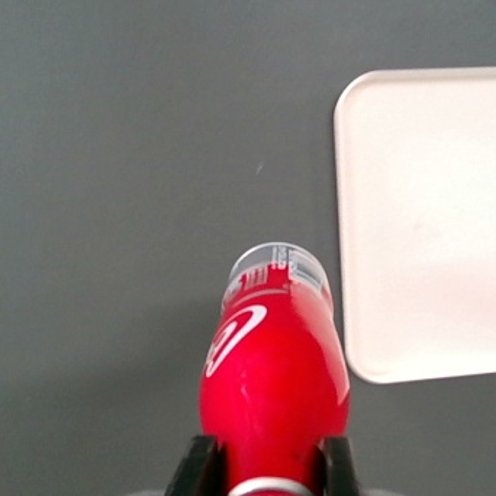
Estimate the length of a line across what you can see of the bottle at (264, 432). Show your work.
True span ≈ 4.4 cm
Edge pixels: (203, 432), (342, 432)
Apparent span = 342 - 203 = 139 px
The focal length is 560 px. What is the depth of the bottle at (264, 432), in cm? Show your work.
Depth = focal length × true span / apparent span = 560 × 4.4 / 139 = 17.7 cm
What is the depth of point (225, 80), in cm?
45.4
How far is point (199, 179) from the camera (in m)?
0.465
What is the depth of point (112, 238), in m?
0.465
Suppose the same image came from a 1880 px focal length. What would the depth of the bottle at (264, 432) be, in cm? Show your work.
Depth = focal length × true span / apparent span = 1880 × 4.4 / 139 = 59.5 cm
